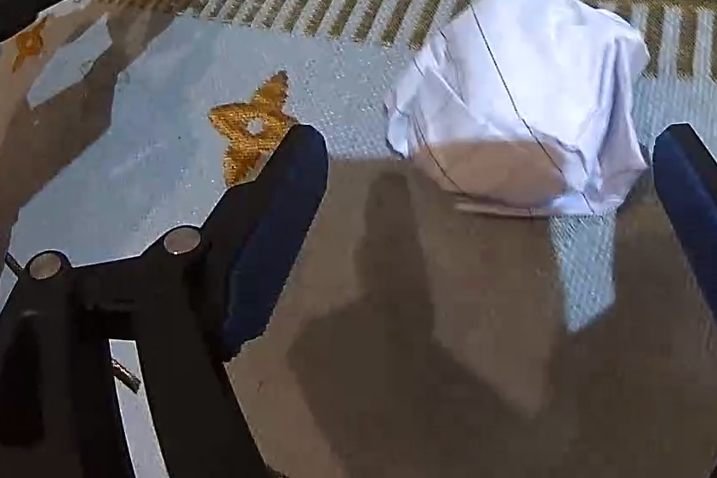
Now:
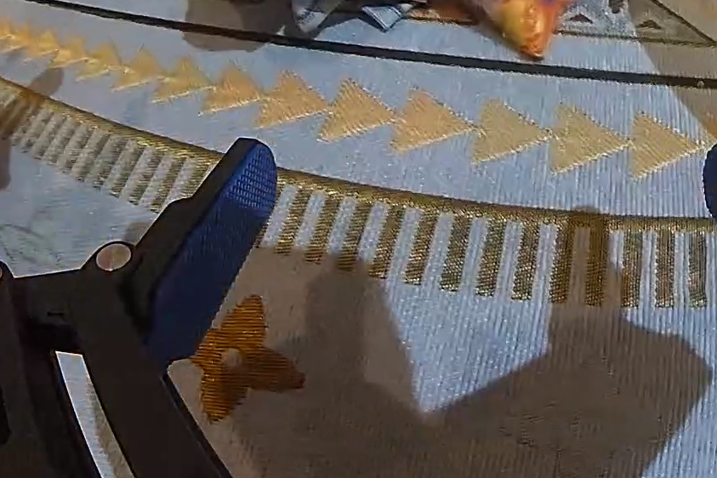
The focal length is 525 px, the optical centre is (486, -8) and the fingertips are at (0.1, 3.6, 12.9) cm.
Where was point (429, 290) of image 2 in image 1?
[431, 54]
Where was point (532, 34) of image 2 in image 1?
out of view
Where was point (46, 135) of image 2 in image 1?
out of view
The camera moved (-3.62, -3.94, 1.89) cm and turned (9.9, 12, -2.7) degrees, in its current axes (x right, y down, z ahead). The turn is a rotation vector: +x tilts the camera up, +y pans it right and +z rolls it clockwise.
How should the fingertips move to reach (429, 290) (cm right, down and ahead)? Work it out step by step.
Match in image 1: (431, 54)
Lens distortion: too large to triangulate
Estimated depth ≈ 13.1 cm
Right of the camera ≈ -1.6 cm
Down from the camera ≈ 8.5 cm
From the fingertips = (right, down, depth) − fingertips = (-1.6, 8.5, 13.1) − (0.1, 3.6, 12.9) = (-1.7, 4.9, 0.2) cm
Between the fingers? no
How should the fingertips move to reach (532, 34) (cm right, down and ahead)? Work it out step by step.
Match in image 1: out of view, so can't triangulate
Estimated depth ≈ 19.3 cm
Right of the camera = (x − centre x) × depth ÷ focal length = (532 − 486) × 19.3 ÷ 525 = 1.7 cm
Down from the camera = (y − centre y) × depth ÷ focal length = (34 − (-8)) × 19.3 ÷ 525 = 1.5 cm
From the fingertips = (right, down, depth) − fingertips = (1.7, 1.5, 19.3) − (0.1, 3.6, 12.9) = (1.6, -2.1, 6.4) cm
Between the fingers? no
